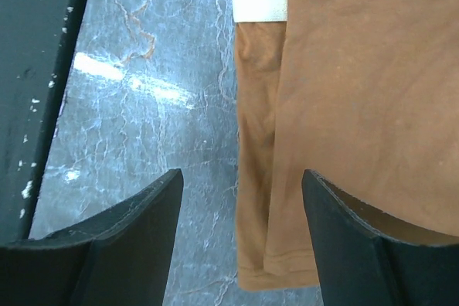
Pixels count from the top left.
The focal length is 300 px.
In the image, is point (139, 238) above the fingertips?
No.
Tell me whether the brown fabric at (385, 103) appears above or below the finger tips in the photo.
Above.
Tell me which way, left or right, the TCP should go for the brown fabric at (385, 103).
Right.
